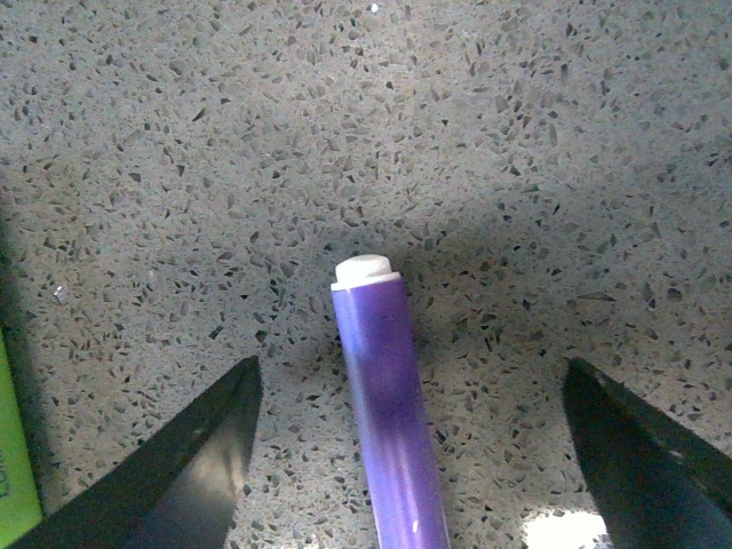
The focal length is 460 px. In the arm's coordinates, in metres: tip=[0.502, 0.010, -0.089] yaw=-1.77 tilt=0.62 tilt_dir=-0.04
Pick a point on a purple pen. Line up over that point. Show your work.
Purple pen: at (384, 402)
Going straight down, the gripper lands at: (405, 377)
Gap right in the image ≈ -0.004 m
Gap up in the image ≈ -0.005 m
Image right, in the arm's axes = (cos(yaw), sin(yaw)) = (cos(-1.77), sin(-1.77)) = (-0.198, -0.980)
Image up, in the arm's axes = (-sin(yaw), cos(yaw)) = (0.980, -0.198)
Move = gap right * image right + gap up * image up = -0.004 * (-0.198, -0.980) + (-0.005) * (0.980, -0.198) = (-0.004, 0.005) m
Target = tip + move = (0.502, 0.010) + (-0.004, 0.005) = (0.498, 0.015) m
Length of the move = sqrt((-0.004)^2 + 0.005^2) = 0.006 m
Lined up before moving (within 0.02 m)? 0.006 < 0.02, so yes
